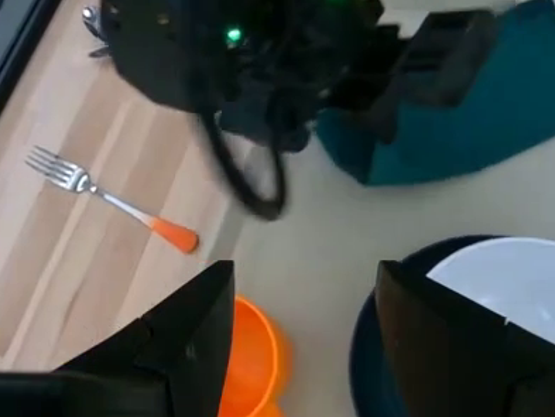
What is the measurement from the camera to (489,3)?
0.43 metres

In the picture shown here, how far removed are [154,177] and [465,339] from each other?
41.4cm

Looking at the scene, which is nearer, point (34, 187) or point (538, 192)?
point (538, 192)

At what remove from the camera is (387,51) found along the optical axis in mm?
258

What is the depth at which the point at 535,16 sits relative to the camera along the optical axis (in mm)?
420

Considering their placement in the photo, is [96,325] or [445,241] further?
[96,325]

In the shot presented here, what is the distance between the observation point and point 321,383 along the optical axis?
0.36 meters

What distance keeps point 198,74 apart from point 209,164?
244 millimetres

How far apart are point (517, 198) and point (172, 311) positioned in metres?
0.38

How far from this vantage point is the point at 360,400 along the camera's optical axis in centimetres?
32.7

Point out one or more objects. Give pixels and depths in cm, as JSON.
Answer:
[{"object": "bowl", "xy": [547, 303], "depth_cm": 31.5}, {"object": "orange cup", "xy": [256, 351], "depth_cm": 33.7}]

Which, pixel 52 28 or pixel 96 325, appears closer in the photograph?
pixel 96 325

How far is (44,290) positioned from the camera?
1.418 ft

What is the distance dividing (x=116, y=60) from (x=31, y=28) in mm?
413

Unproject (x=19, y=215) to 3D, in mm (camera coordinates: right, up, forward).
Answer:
(-273, -7, 464)

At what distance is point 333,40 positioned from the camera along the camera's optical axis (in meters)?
0.26

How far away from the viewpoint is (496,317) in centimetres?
7.7

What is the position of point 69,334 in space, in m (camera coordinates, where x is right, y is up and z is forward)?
(-0.194, -0.117, 0.415)
